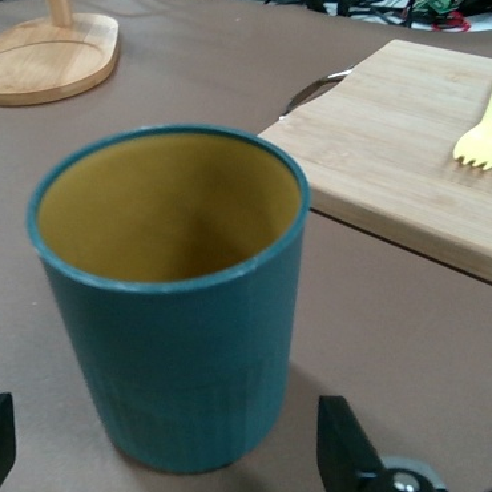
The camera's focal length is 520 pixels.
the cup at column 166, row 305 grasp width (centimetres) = 7.1
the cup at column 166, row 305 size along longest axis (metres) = 0.120
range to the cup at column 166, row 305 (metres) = 0.124
